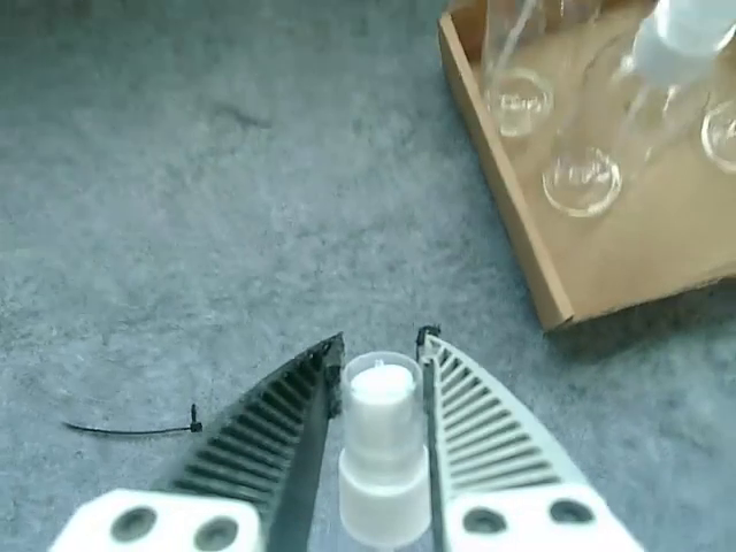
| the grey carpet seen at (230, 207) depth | 0.285 metres |
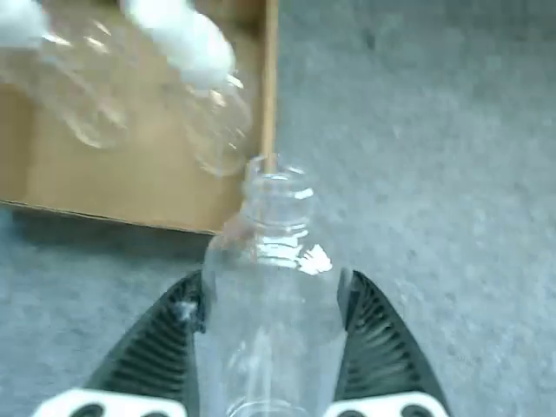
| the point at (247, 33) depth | 0.276 metres |
